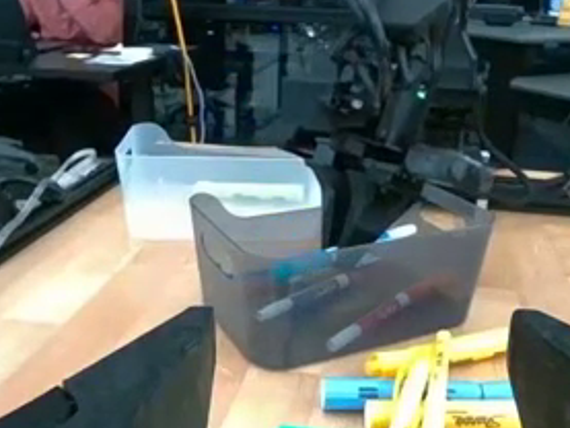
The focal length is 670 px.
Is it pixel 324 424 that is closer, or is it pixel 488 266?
pixel 324 424

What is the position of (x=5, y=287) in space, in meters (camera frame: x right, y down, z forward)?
(-0.218, 0.057, 0.524)

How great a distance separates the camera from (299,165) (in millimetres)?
631

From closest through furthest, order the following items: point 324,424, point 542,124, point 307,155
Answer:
1. point 324,424
2. point 307,155
3. point 542,124

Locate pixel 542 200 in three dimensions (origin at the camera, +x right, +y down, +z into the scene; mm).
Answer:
(293, -15, 750)

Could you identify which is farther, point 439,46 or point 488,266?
point 488,266

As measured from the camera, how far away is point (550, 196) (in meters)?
0.746

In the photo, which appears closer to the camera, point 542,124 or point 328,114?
point 328,114

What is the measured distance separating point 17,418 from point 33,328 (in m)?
0.430

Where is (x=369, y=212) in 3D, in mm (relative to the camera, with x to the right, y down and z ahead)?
(60, -1, 474)

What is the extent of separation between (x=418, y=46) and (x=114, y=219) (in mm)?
371

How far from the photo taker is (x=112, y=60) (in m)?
2.150

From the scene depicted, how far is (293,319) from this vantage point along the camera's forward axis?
0.413m

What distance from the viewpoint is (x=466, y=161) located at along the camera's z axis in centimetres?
41.2

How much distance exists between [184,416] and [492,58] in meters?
1.311

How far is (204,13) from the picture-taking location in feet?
10.763

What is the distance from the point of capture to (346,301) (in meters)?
0.427

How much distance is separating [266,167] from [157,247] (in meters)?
0.125

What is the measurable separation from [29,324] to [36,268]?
0.096 m

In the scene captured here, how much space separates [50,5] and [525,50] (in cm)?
185.8

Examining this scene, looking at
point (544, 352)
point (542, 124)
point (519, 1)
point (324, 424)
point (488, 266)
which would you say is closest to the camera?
point (544, 352)

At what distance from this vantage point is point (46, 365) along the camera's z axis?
16.63 inches

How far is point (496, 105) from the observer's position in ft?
4.226
